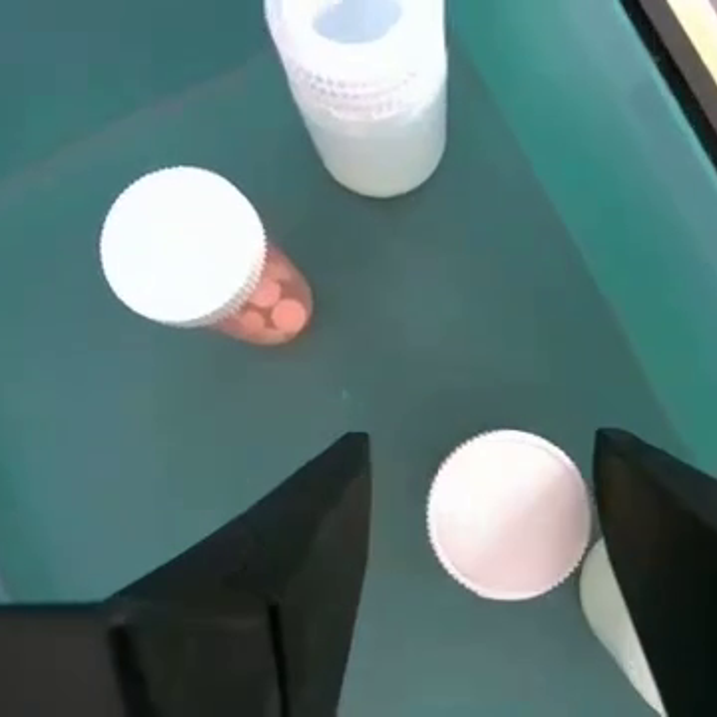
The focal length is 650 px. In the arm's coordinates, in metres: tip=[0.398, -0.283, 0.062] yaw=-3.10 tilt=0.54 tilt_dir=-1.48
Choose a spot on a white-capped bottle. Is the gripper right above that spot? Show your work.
White-capped bottle: pixel (506, 512)
Where the gripper would land: (496, 463)
Offset right in the image ≈ 0.002 m
Offset up in the image ≈ -0.008 m
Image right, in the arm's axes = (cos(yaw), sin(yaw)) = (cos(-3.10), sin(-3.10)) = (-0.999, -0.042)
Image up, in the arm's axes = (-sin(yaw), cos(yaw)) = (0.042, -0.999)
Move = offset right * image right + offset up * image up = 0.002 * (-0.999, -0.042) + (-0.008) * (0.042, -0.999) = (-0.002, 0.008) m
New position = tip + move = (0.398, -0.283) + (-0.002, 0.008) = (0.396, -0.275) m
Length of the move = sqrt((-0.002)^2 + 0.008^2) = 0.008 m
Lined up (within 0.02 m)? 0.008 < 0.02, so yes
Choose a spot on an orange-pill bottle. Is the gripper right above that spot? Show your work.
Orange-pill bottle: pixel (200, 253)
Where the gripper would land: (496, 463)
Offset right in the image ≈ -0.050 m
Offset up in the image ≈ 0.035 m
Image right, in the arm's axes = (cos(yaw), sin(yaw)) = (cos(-3.10), sin(-3.10)) = (-0.999, -0.042)
Image up, in the arm's axes = (-sin(yaw), cos(yaw)) = (0.042, -0.999)
Move = offset right * image right + offset up * image up = -0.050 * (-0.999, -0.042) + 0.035 * (0.042, -0.999) = (0.051, -0.033) m
New position = tip + move = (0.398, -0.283) + (0.051, -0.033) = (0.449, -0.316) m
Length of the move = sqrt(0.051^2 + (-0.033)^2) = 0.061 m
Lined up (within 0.02 m)? 0.061 >= 0.02, so no
